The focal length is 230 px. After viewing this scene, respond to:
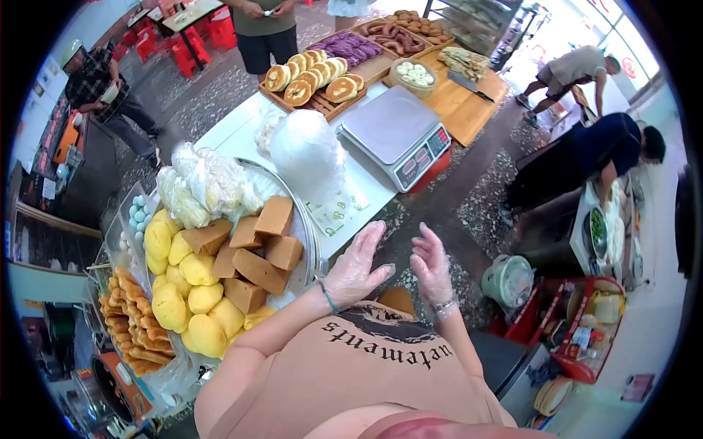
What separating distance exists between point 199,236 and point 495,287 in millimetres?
1562

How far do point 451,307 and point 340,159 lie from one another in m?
0.44

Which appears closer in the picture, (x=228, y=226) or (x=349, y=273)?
(x=349, y=273)

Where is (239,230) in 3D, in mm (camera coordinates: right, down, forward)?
(-261, 16, 481)

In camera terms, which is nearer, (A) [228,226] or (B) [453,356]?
(B) [453,356]

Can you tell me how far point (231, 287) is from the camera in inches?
17.95

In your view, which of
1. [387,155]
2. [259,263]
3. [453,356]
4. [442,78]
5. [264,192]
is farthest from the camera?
[442,78]

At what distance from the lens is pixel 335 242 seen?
0.73m

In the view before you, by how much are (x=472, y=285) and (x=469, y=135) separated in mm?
1104

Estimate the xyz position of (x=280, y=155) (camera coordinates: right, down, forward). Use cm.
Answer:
(-15.9, -15.4, 47.7)

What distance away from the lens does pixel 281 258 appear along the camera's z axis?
0.42 m

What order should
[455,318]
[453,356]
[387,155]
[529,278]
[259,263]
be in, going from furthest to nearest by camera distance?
[529,278], [387,155], [259,263], [455,318], [453,356]

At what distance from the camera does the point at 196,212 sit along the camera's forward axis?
410mm

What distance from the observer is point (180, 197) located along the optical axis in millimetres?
399

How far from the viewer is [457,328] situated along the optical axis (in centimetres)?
35.8

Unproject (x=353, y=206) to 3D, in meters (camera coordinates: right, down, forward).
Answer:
(0.007, -0.057, 0.744)

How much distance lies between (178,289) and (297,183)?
1.365 ft

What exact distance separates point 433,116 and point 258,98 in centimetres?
74.5

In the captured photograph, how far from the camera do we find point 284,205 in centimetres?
50.2

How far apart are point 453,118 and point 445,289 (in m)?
0.80

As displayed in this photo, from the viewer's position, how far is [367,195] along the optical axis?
75.5 centimetres

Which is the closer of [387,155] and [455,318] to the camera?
[455,318]

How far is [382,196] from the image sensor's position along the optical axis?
760 mm
